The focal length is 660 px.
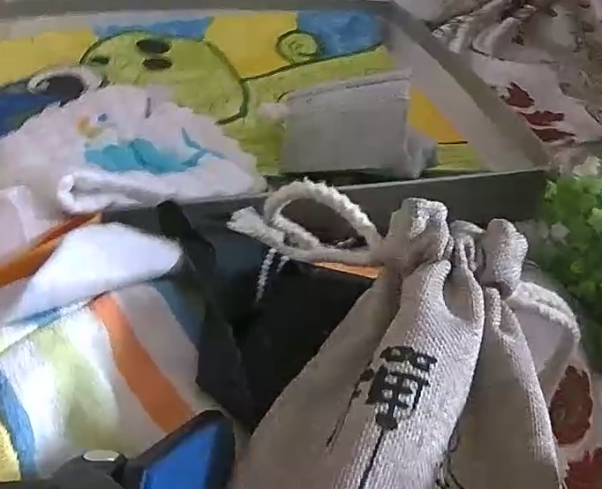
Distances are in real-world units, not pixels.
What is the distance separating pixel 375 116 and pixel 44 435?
0.719 feet

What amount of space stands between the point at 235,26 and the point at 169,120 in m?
0.181

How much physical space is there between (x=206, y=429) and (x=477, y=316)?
67 mm

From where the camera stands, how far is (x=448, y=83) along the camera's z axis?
1.458ft

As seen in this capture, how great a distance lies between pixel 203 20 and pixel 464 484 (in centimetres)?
42.6

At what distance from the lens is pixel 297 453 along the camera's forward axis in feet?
0.441

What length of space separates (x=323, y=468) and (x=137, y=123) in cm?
24.9

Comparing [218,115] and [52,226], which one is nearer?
[52,226]

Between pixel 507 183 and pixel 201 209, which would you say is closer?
pixel 201 209

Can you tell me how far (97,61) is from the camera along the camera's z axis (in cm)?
43.6

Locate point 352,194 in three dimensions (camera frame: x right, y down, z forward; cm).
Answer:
(2.3, -2.3, 30.2)

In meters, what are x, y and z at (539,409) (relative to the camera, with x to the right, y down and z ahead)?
(0.054, 0.038, 0.143)

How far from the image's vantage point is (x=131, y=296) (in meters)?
0.190

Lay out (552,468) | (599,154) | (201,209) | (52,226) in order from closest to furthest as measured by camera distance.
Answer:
1. (552,468)
2. (52,226)
3. (201,209)
4. (599,154)

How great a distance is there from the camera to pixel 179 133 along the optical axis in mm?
328

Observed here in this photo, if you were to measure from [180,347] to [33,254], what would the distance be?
2.73 inches

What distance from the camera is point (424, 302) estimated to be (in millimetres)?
151

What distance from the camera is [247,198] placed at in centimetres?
28.8

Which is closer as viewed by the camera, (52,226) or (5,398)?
(5,398)

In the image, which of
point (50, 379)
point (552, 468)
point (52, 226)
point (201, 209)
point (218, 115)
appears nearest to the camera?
point (552, 468)

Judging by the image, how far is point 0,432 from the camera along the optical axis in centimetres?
14.1

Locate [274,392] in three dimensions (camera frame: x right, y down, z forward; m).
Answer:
(-0.007, 0.037, 0.165)

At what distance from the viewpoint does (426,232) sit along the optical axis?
6.48 inches
